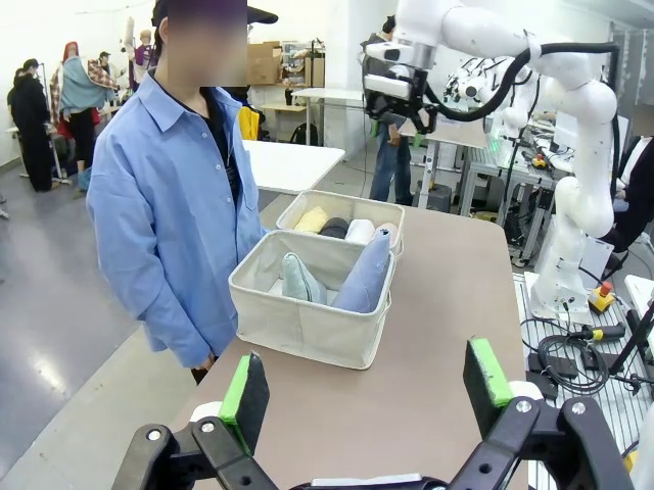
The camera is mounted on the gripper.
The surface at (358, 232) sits 3 ft from the camera.
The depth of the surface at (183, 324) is 3 ft.
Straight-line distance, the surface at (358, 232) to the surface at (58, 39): 17 ft.
